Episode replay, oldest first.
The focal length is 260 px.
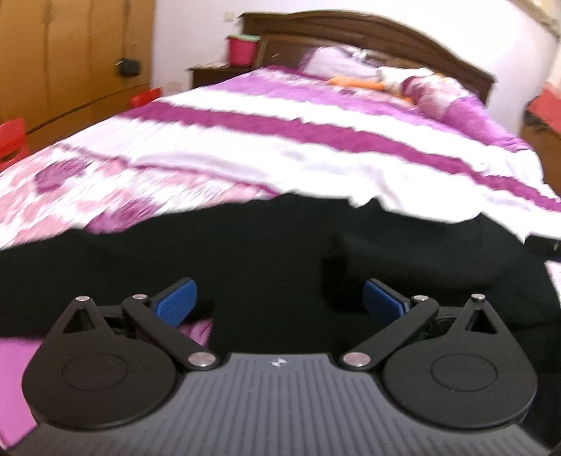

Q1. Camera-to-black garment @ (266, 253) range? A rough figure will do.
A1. 234 mm.

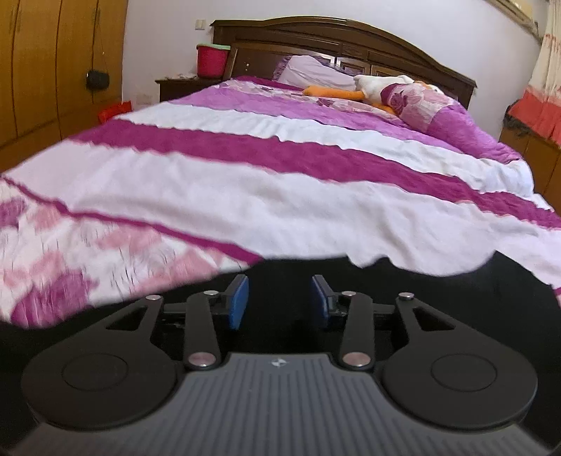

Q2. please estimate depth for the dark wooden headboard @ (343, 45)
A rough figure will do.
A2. 1571 mm.

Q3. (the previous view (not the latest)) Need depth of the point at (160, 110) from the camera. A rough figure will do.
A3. 646 mm.

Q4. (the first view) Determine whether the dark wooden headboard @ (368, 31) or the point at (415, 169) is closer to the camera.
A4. The point at (415, 169).

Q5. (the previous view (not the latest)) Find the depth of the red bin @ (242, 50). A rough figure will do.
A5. 1653 mm.

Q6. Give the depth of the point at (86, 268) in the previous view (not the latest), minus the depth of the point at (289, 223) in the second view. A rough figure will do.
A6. -101 mm.

